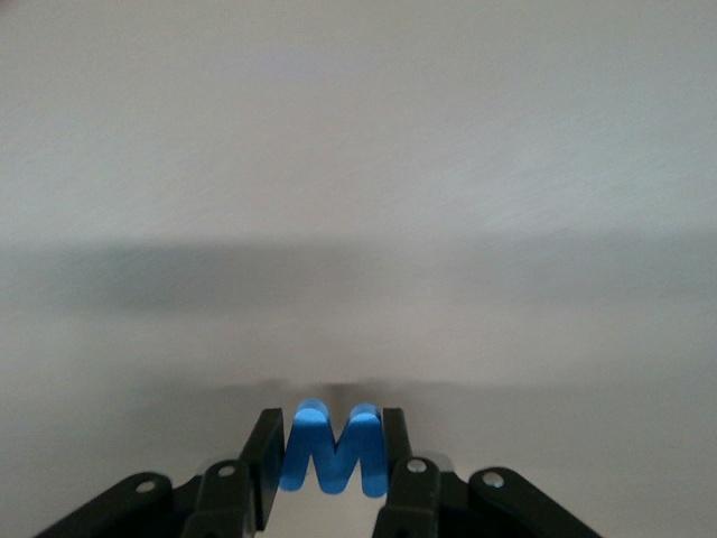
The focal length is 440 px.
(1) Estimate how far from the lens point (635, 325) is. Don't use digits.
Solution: nineteen centimetres
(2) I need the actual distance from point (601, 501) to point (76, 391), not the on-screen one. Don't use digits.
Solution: twenty-five centimetres
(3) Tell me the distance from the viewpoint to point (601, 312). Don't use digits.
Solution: nineteen centimetres
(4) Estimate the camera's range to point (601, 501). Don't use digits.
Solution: twenty centimetres
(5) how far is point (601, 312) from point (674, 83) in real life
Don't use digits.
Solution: ten centimetres
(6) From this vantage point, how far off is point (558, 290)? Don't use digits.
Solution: nineteen centimetres
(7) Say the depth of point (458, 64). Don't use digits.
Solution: eighteen centimetres
